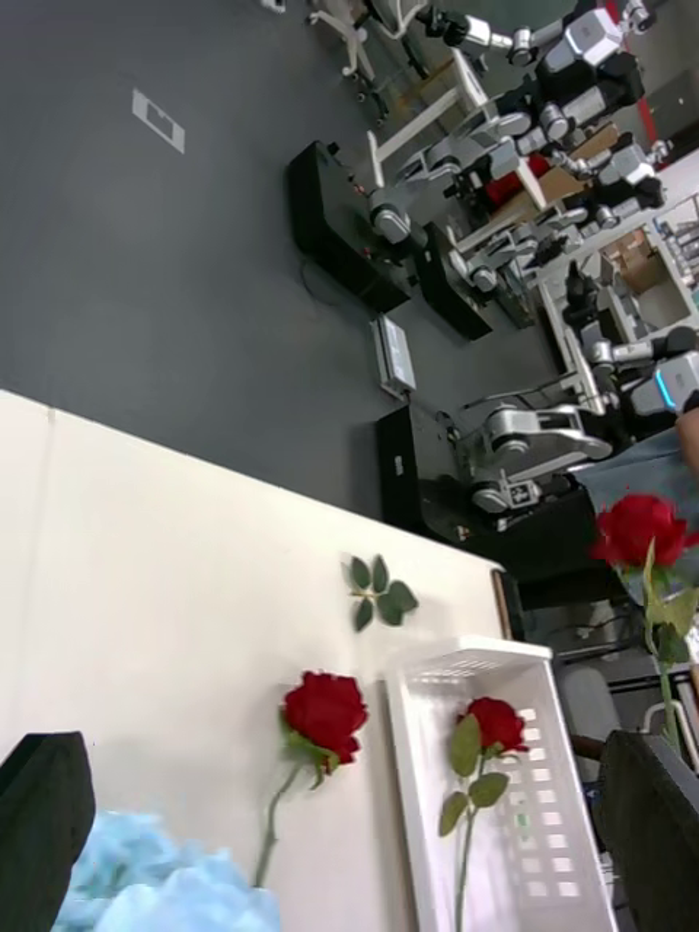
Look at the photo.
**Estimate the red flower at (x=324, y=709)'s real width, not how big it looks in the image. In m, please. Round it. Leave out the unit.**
0.07

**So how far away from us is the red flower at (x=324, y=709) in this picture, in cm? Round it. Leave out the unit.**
52

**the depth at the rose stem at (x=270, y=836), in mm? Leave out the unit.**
479

